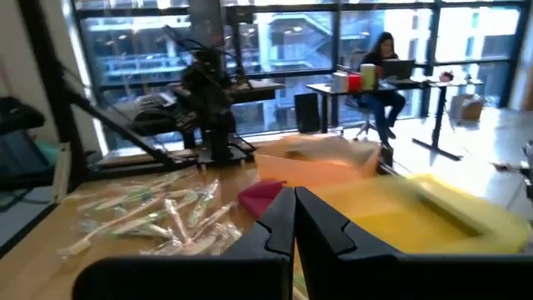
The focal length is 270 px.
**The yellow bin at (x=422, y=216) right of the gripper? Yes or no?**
yes

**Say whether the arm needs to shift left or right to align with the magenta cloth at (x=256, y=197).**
For the magenta cloth at (x=256, y=197), it's left.

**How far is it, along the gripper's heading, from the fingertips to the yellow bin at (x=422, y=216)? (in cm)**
I'd say 29.8 cm.

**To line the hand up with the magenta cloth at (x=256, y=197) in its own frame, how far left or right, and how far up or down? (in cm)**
You'd move 4.4 cm to the left and 22.3 cm down.

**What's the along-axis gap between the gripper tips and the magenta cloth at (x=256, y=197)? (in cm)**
Looks like 37.7 cm.

